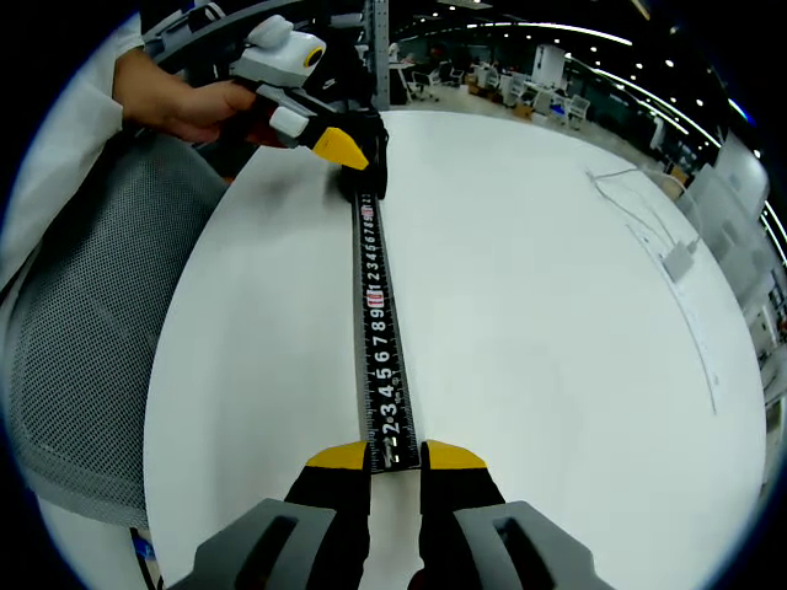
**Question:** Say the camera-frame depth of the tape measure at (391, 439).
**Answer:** about 4.4 in

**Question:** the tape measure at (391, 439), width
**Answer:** about 1.0 in

